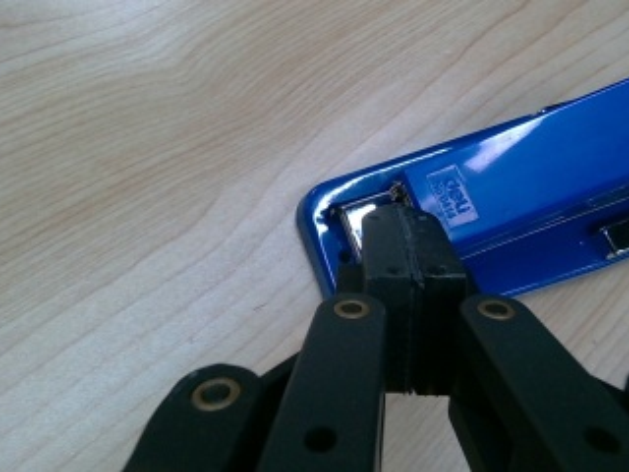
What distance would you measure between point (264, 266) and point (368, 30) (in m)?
0.099

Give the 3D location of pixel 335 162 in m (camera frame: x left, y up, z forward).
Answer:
(-0.007, 0.024, 0.141)

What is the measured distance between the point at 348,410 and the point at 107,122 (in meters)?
0.125

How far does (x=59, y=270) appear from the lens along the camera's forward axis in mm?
125

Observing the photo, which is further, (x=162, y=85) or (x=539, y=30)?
(x=539, y=30)

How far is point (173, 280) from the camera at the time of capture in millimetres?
125

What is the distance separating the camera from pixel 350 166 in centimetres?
14.1

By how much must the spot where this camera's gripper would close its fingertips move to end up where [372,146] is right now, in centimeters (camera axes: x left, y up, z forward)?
(0.0, 3.2, 3.3)

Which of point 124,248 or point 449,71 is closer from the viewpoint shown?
point 124,248

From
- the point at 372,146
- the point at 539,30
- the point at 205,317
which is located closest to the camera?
the point at 205,317

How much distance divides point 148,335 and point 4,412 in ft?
0.120

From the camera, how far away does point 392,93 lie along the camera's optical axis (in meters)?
0.151

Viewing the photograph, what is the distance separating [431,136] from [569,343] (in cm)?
8.1

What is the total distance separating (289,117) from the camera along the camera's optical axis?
145 mm

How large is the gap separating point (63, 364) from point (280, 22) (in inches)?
5.12

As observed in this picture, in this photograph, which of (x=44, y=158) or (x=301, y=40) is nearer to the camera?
(x=44, y=158)

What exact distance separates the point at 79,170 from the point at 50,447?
0.248 feet

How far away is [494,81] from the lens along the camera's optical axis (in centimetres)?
15.7

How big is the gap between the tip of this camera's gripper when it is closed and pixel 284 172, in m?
0.047

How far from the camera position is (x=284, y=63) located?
0.152 metres

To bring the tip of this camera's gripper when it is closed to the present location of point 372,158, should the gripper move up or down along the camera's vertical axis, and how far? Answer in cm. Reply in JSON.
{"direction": "up", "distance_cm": 2.8}

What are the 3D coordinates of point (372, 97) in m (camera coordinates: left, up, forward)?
(-0.021, 0.049, 0.150)

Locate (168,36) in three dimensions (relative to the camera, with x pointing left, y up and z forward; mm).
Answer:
(50, 69, 152)

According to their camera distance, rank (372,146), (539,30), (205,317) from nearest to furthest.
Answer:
(205,317) → (372,146) → (539,30)

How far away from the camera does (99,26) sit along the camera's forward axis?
0.496 feet

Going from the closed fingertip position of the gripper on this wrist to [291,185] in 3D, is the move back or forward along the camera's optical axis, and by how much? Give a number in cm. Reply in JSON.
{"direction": "forward", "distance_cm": 2.7}

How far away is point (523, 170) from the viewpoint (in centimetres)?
9.5
